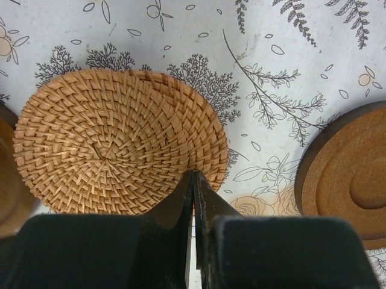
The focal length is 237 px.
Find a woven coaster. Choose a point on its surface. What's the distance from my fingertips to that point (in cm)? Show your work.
Where the fingertips would meet: pixel (194, 176), depth ≈ 14.9 cm
Woven coaster: pixel (120, 141), depth ≈ 13.6 cm
Ahead = object depth - fingertip depth = 13.6 - 14.9 = -1.3 cm
Right of the fingertips ≈ -4.2 cm
Down from the fingertips ≈ -2.2 cm
Total distance = sqrt(ahead^2 + right^2 + down^2) = sqrt((-1.3)^2 + (-4.2)^2 + (-2.2)^2) = 4.9 cm
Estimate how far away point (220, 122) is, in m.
0.142
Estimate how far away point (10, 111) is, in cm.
13.9
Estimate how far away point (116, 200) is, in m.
0.147
